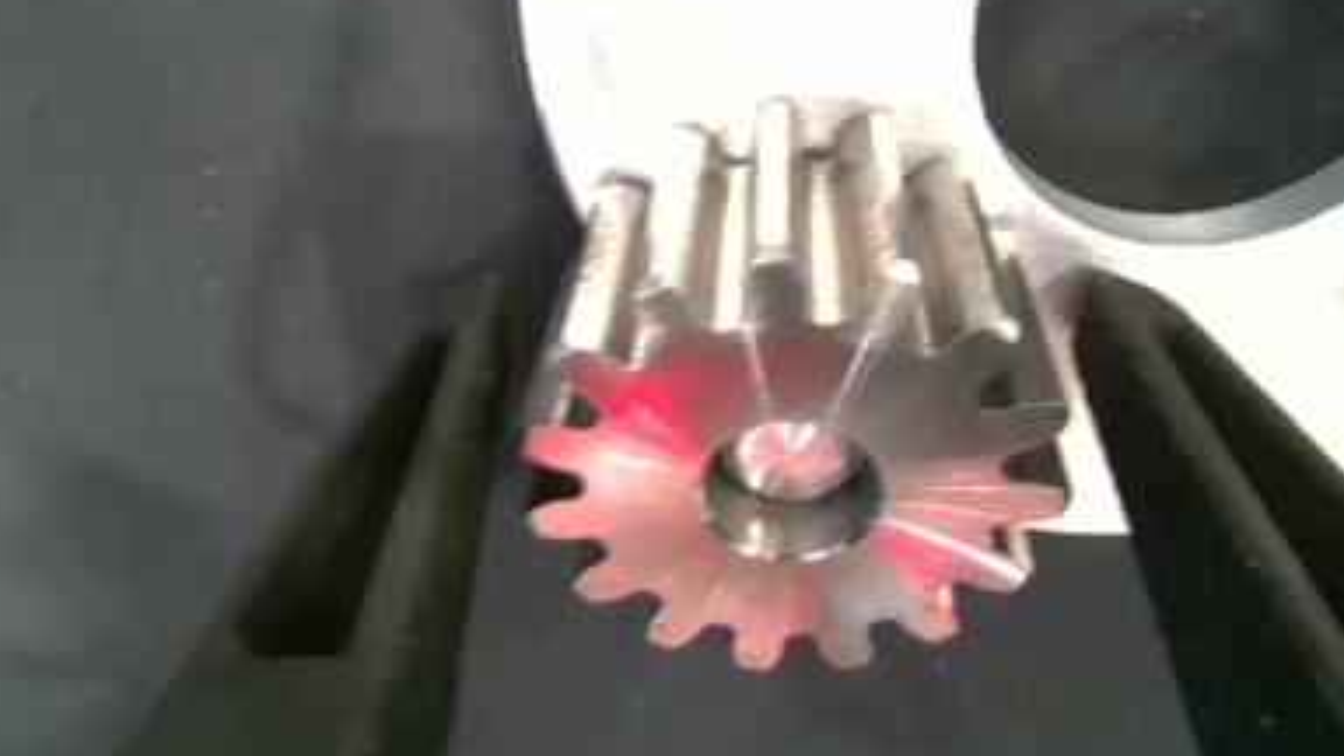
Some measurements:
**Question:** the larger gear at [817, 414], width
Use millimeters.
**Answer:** approx. 42 mm

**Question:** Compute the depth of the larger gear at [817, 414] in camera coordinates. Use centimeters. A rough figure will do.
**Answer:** approx. 10 cm

